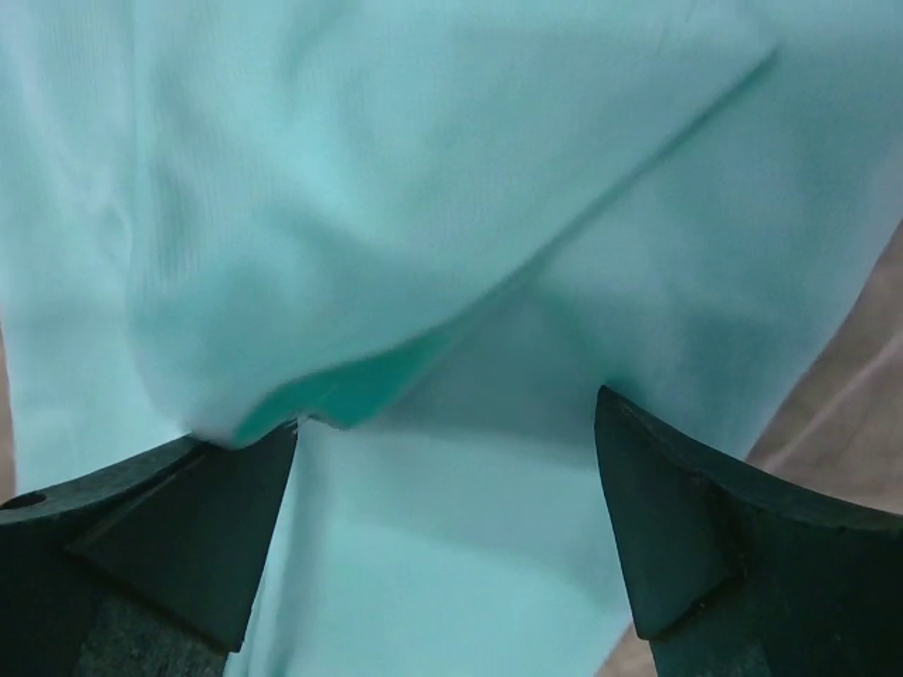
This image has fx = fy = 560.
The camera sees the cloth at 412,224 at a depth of 13.7 cm.
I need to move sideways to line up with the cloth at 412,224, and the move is 0.7 cm left.
